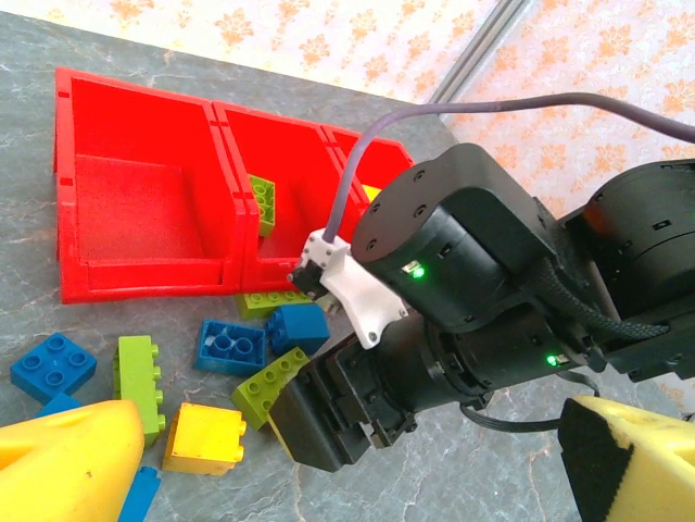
> Estimate the camera's range to the flat blue four-stud brick near 52,364. I need it in centimeters.
about 25 cm
> I'd like the distance from the camera to the narrow lime green brick near 139,381. I need it in centimeters.
about 26 cm
> Give me the depth of the yellow square brick near 203,438. I need it in centimeters.
about 26 cm
> Let me know the depth of point 306,406. I need it in centimeters.
about 25 cm
> How much farther from the viewer is point 182,17 than point 323,221, in centimeters?
about 12 cm
> From the camera, how far is point 52,177, in centimeters?
about 35 cm
> Which is nearer to the camera, would you say: point 147,332 or point 458,218?
point 458,218
